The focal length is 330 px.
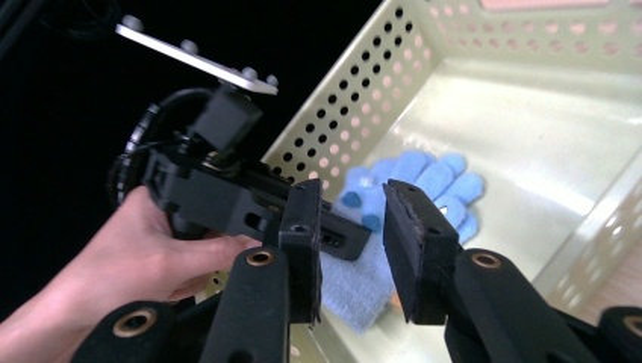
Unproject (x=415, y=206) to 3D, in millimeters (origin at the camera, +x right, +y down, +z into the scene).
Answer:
(25, 7, 86)

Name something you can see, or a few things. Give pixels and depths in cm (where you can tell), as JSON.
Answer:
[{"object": "basket wall", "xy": [356, 97]}, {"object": "plush toy", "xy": [423, 177], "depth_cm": 23.6}]

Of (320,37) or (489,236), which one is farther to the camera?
(320,37)

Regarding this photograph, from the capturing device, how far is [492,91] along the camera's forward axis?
25.3 cm

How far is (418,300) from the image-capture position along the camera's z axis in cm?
7.6

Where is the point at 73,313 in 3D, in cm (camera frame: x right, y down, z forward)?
(-13.2, 7.1, 17.5)

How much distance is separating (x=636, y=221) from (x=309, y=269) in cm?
15.5

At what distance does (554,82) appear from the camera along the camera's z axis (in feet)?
0.73

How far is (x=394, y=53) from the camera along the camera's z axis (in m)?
0.28

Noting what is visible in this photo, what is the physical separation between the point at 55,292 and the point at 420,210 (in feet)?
0.66

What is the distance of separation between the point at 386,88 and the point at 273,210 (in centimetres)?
17.0

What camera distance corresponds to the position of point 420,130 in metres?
0.28

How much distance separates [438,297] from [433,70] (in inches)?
10.81

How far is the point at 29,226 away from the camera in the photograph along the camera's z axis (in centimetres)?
74.3

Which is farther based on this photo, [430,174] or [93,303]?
[430,174]

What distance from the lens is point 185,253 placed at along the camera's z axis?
0.19 metres

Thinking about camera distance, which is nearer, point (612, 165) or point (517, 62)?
point (612, 165)

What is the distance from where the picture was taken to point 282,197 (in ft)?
0.70
